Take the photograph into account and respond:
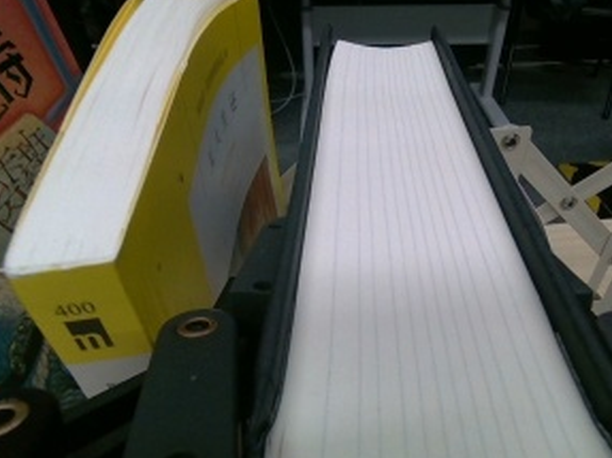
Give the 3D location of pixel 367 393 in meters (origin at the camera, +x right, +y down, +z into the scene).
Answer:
(0.009, 0.023, 0.064)

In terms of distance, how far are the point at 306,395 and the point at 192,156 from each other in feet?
0.21

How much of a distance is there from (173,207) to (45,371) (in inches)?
4.36

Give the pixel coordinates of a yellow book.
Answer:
(156, 186)

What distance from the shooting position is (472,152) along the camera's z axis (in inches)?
4.28

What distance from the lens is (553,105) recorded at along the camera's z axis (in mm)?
1803

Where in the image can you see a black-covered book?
(433, 237)

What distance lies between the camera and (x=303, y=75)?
1.92m

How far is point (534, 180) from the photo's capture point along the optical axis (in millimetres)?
233

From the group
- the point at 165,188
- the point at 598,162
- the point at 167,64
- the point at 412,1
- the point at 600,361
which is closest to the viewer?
the point at 600,361

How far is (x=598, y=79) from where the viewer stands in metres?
1.98

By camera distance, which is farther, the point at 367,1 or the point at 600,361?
the point at 367,1

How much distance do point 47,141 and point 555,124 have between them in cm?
187.1

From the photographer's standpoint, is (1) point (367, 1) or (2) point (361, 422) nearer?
(2) point (361, 422)

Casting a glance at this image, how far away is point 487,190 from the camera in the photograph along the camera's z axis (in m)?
0.09

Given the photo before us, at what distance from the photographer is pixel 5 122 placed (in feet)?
0.51

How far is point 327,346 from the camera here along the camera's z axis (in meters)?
0.07

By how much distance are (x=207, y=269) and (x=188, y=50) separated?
5.6 cm

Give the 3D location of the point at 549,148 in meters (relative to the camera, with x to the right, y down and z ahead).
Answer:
(0.862, -0.288, 1.559)
